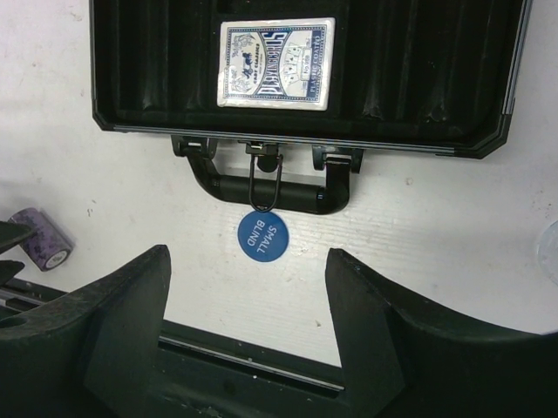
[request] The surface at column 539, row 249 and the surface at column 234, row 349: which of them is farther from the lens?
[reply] surface at column 234, row 349
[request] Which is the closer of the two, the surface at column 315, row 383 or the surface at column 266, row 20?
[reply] surface at column 266, row 20
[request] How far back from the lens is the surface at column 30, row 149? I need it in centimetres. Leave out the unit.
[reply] 42.9
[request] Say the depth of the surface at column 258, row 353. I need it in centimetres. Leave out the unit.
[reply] 37.8
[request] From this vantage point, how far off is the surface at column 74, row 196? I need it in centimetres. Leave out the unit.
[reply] 41.9
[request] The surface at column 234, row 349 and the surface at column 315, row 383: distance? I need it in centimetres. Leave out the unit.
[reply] 8.7
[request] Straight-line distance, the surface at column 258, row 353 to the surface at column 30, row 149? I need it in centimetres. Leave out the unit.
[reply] 35.3
